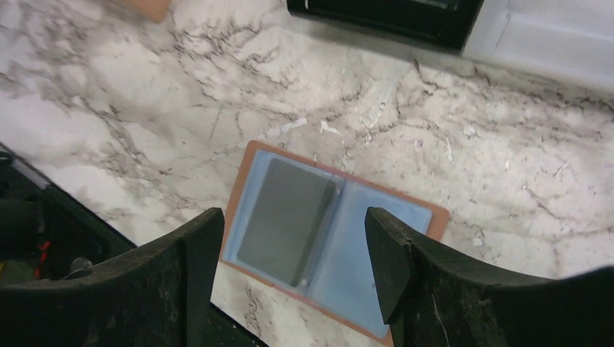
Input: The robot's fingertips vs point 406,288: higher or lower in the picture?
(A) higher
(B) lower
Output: A
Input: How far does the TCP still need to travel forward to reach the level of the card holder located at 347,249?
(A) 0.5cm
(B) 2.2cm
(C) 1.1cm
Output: B
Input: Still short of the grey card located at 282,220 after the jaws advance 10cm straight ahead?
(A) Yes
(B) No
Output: B
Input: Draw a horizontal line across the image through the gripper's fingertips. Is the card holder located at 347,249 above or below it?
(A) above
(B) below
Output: B
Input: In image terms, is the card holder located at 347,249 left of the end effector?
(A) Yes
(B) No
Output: B
